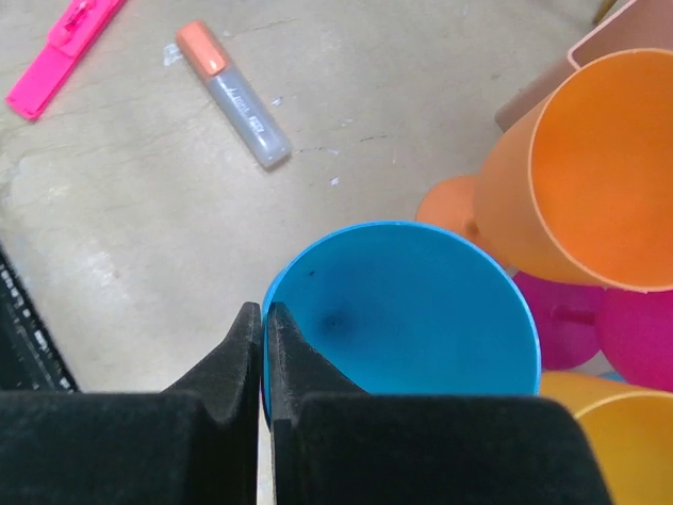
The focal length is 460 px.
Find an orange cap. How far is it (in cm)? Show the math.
Pixel: (196, 42)
Opposite edges: (186, 26), (218, 73)
Apparent size = sqrt((218 - 186)**2 + (73 - 26)**2) = 57 px
Real size ~ 4.1 cm
Depth = focal length * real size / apparent size = 460 * 4.1 / 57 = 33.1 cm
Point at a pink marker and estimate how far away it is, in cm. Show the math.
Pixel: (59, 52)
Opposite edges: (48, 39), (78, 61)
Apparent size = sqrt((78 - 48)**2 + (61 - 39)**2) = 37 px
Real size ~ 2.6 cm
Depth = focal length * real size / apparent size = 460 * 2.6 / 37 = 32.3 cm
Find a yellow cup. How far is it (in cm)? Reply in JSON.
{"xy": [647, 426], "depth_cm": 17.7}
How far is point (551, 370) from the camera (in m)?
0.311
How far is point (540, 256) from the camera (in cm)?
17.2
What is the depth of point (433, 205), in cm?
32.1
